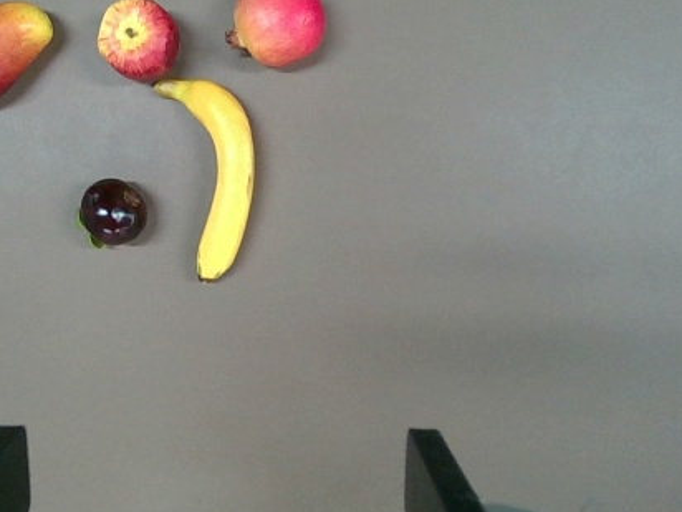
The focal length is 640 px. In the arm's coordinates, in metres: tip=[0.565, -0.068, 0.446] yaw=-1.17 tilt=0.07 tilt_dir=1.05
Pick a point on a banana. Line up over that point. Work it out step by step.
Banana: at (212, 105)
Going straight down, the gripper lands at: (266, 267)
Gap right in the picture: about -0.044 m
Gap up in the picture: about 0.150 m
Picture right, in the arm's axes = (cos(yaw), sin(yaw)) = (cos(-1.17), sin(-1.17)) = (0.390, -0.921)
Picture up, in the arm's axes = (-sin(yaw), cos(yaw)) = (0.921, 0.390)
Move = gap right * picture right + gap up * picture up = -0.044 * (0.390, -0.921) + 0.150 * (0.921, 0.390) = (0.121, 0.099) m
Target = tip + move = (0.565, -0.068) + (0.121, 0.099) = (0.686, 0.031) m
Distance to move = sqrt(0.121^2 + 0.099^2) = 0.156 m
Lined up before the move (within 0.02 m)? 0.156 >= 0.02, so no
